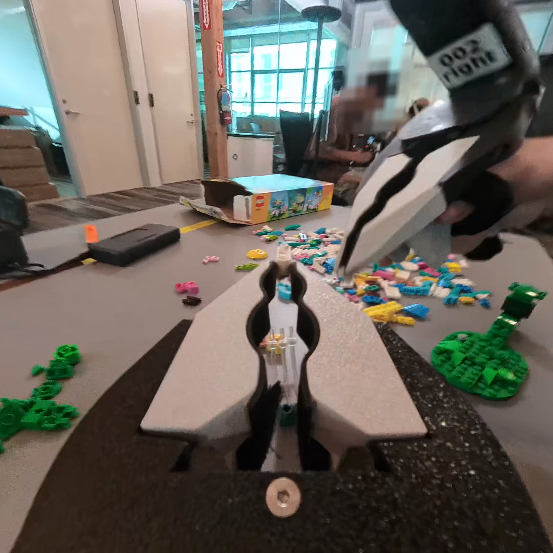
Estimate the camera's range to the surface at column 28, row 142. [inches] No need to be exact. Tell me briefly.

Roughly 125 inches.

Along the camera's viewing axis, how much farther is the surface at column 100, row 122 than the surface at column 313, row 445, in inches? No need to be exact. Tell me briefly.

It's 140 inches deeper.

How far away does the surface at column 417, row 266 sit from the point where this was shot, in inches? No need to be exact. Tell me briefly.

Close to 17 inches.

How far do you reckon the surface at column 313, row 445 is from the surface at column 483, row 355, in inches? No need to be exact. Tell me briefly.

~7 inches

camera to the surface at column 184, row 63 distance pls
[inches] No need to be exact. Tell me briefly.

The depth is 180 inches.

